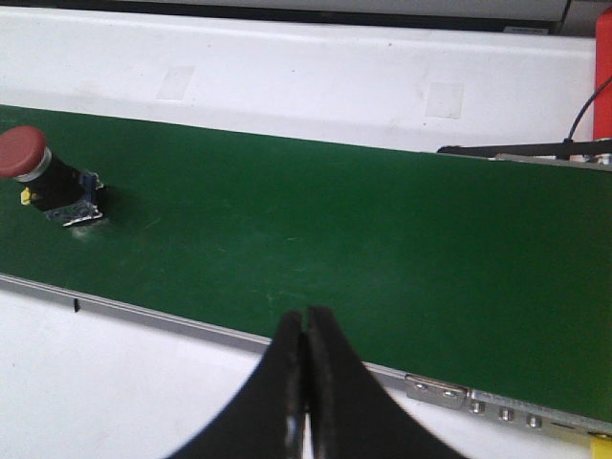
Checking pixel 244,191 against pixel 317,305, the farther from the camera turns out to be pixel 244,191.
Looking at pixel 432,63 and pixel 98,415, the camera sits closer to pixel 98,415.
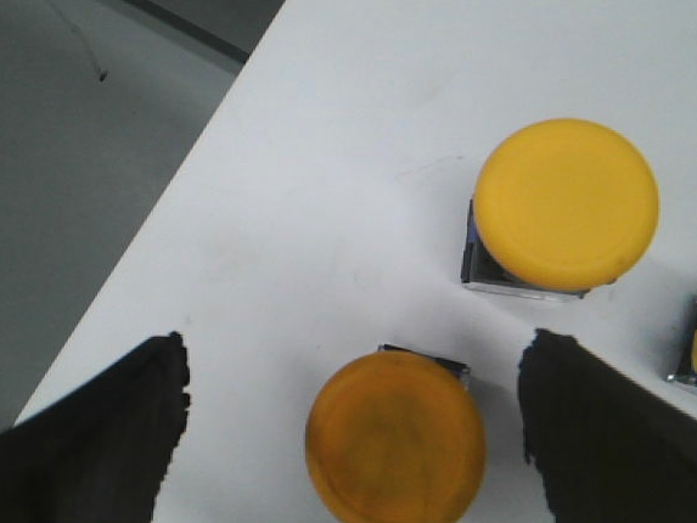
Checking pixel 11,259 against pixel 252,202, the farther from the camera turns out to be pixel 11,259.
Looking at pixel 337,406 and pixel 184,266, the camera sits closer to pixel 337,406.
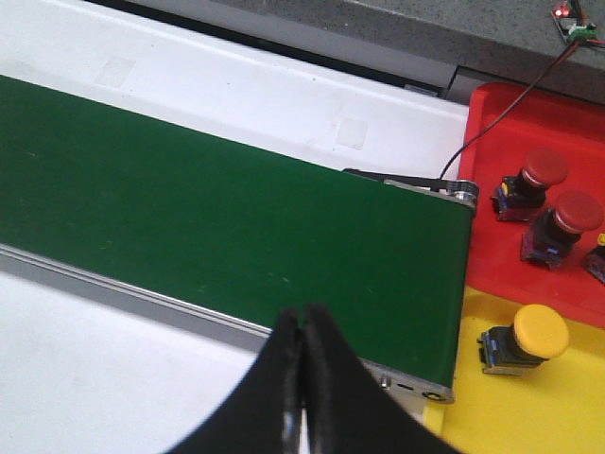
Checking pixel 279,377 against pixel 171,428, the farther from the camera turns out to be pixel 171,428.
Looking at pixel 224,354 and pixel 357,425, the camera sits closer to pixel 357,425.
